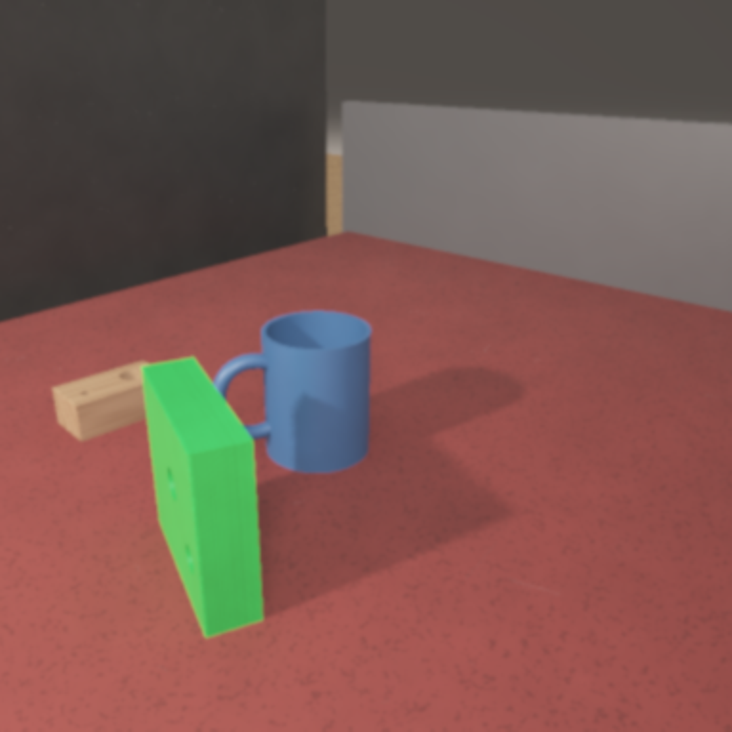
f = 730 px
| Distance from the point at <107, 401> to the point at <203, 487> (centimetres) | 23.1 |
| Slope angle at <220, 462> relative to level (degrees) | 90 |
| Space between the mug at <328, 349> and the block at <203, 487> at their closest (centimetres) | 4.5 |
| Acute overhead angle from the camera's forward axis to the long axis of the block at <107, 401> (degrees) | 45 |
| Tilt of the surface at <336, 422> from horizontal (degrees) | 90 |
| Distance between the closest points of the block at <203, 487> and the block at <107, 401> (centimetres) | 12.1 |
